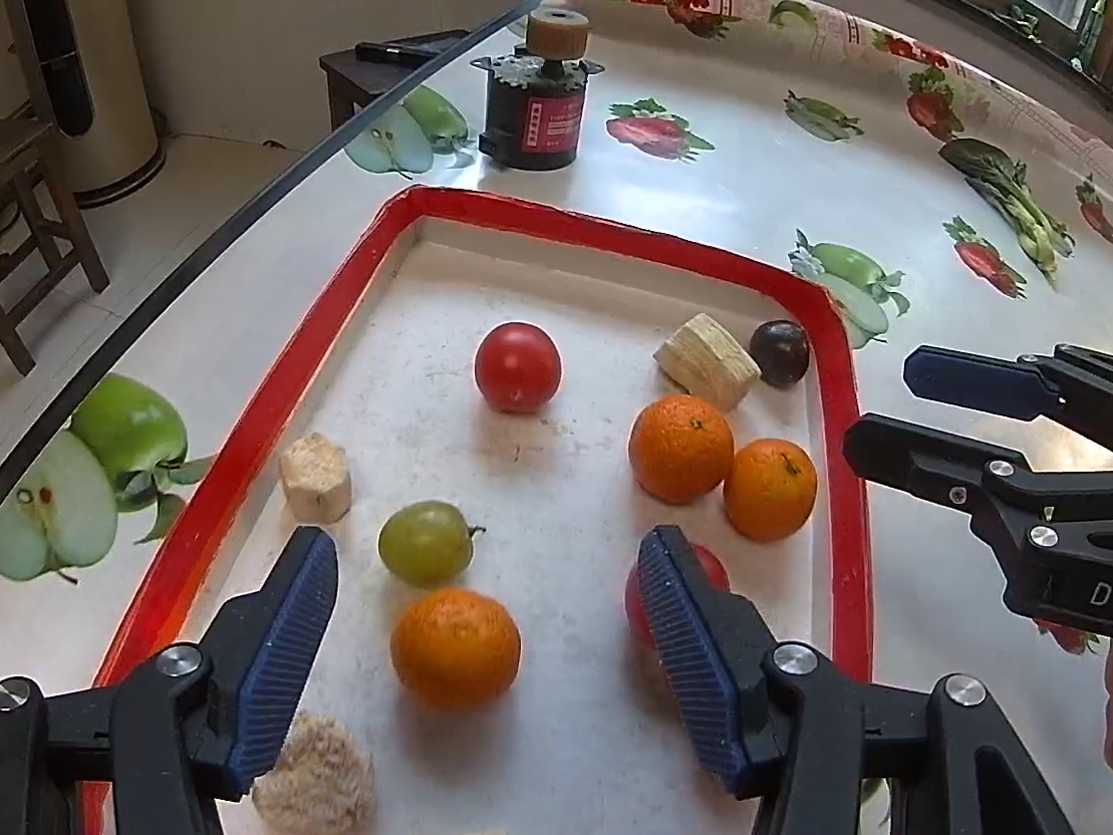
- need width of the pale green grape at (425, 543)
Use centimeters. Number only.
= 2.7
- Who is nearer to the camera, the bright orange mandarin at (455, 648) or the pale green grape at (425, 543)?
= bright orange mandarin
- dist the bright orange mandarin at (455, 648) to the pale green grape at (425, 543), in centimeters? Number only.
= 3.6
